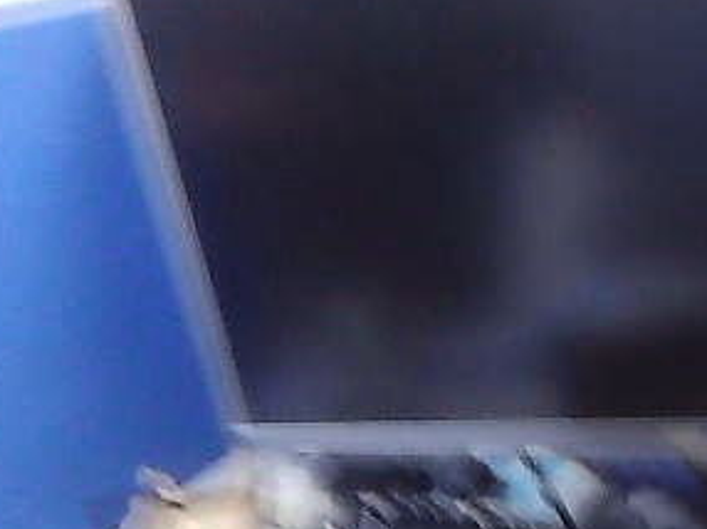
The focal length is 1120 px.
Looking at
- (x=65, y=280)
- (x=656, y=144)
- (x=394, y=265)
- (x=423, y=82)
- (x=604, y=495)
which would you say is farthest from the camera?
(x=65, y=280)

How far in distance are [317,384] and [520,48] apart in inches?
10.19

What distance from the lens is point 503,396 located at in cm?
64.8

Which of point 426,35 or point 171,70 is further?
point 171,70

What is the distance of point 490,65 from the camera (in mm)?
578

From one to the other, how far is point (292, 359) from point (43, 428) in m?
0.306

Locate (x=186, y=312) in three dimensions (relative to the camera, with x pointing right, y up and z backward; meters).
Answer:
(-0.147, -0.044, -1.041)

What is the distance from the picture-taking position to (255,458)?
1.075 metres

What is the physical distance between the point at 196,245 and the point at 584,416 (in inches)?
10.36

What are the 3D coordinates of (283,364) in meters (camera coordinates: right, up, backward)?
(-0.044, -0.063, -0.721)

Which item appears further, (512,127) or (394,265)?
(394,265)

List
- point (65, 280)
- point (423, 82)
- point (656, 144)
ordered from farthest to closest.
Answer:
point (65, 280)
point (423, 82)
point (656, 144)

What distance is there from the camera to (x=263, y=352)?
28.58 inches

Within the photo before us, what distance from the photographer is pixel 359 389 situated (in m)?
0.699

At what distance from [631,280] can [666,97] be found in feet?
0.329

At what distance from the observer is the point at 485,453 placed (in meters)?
0.669

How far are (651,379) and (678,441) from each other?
40 millimetres

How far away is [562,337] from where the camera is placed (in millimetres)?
614

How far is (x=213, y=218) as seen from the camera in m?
0.704

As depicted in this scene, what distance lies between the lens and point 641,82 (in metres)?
0.541

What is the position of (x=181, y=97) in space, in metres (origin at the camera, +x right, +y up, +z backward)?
(-0.097, 0.096, -0.682)

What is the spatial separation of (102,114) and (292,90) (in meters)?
0.369

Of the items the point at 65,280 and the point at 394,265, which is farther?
the point at 65,280
